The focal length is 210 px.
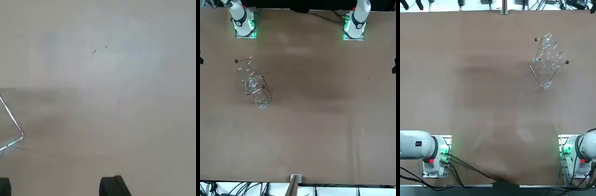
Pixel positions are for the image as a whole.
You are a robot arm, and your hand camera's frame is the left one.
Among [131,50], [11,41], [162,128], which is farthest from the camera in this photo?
[162,128]

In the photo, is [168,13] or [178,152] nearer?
[168,13]

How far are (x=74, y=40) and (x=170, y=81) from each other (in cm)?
29.6

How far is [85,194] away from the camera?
64.7 cm

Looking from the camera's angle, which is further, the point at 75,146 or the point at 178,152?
the point at 178,152

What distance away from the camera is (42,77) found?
1.888 feet

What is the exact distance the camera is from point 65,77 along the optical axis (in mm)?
585

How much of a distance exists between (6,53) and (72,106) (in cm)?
23.0

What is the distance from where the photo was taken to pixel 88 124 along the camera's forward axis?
616 millimetres

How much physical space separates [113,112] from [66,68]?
183 millimetres

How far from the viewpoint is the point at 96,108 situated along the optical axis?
2.009 feet

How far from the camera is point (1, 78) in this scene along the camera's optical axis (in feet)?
1.83

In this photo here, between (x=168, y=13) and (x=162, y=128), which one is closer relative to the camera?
(x=168, y=13)

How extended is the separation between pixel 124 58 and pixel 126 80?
62 mm

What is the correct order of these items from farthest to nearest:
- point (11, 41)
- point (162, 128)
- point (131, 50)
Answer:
point (162, 128), point (131, 50), point (11, 41)

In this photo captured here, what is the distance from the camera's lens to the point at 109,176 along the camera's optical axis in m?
0.65

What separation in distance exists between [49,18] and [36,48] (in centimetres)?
8.7

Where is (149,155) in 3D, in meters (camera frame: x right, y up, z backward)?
(0.156, -0.176, -0.660)

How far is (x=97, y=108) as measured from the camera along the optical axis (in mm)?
612

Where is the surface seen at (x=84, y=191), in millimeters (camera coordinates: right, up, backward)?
(-42, -295, -645)

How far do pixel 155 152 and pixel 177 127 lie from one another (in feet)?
0.32

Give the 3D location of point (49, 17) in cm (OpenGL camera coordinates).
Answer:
(-12.8, 21.1, -55.7)

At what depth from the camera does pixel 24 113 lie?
1.903 ft
